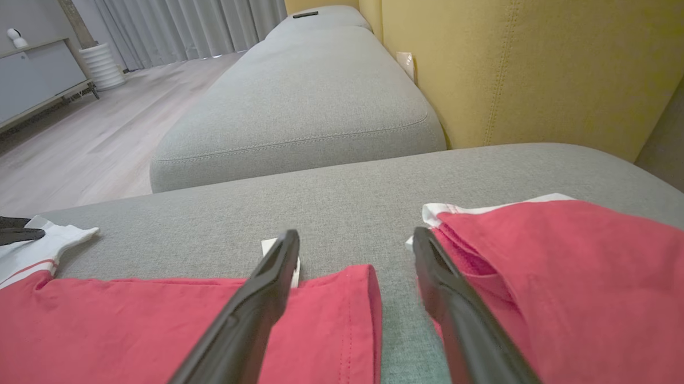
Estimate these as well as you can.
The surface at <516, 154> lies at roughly 319 mm from the camera.
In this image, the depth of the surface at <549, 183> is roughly 258 mm.
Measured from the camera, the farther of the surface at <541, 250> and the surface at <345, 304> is the surface at <345, 304>.
